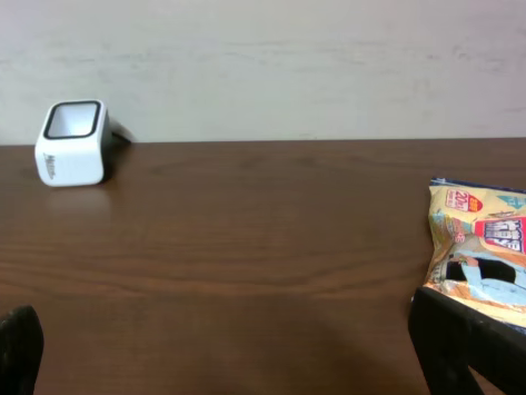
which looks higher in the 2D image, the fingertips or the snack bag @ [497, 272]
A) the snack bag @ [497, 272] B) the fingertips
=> A) the snack bag @ [497, 272]
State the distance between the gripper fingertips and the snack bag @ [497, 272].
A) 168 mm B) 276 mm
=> B) 276 mm
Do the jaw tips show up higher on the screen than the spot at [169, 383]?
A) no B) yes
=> B) yes
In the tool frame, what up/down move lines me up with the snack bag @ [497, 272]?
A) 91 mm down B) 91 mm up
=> A) 91 mm down
